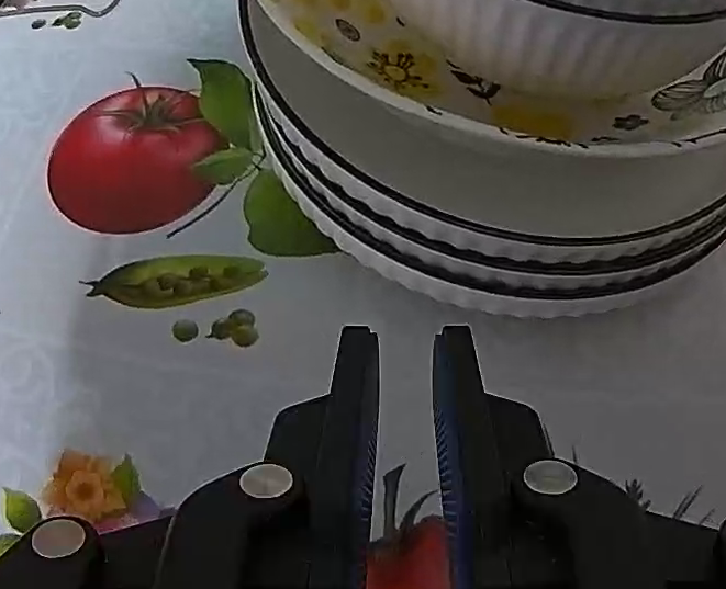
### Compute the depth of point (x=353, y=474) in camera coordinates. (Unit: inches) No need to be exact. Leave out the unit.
4

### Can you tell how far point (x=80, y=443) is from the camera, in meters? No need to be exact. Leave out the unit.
0.18

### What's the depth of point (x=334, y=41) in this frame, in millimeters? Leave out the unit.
172

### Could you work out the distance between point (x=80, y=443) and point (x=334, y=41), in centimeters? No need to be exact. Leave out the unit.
14

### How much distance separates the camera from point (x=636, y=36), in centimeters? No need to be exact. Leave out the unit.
12

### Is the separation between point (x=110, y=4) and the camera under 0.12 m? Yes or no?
No.

